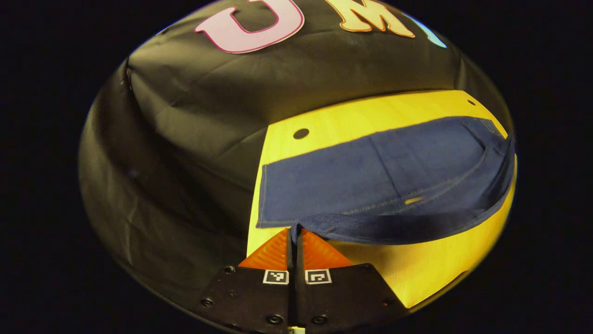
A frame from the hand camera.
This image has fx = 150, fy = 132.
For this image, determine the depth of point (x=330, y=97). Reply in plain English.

I'd estimate 15 in.

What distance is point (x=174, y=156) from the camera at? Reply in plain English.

Point (x=174, y=156) sits about 16 in away.

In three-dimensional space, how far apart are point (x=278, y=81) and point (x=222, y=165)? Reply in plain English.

Somewhere around 16 in.

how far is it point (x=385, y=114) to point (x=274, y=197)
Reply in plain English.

Estimated: 15 in.

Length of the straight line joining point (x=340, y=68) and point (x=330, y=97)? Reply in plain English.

Around 4 in.

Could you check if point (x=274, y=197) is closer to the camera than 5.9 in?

No

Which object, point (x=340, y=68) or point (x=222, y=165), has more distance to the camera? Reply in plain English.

That would be point (x=222, y=165).

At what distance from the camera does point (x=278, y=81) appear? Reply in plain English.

Roughly 13 in.

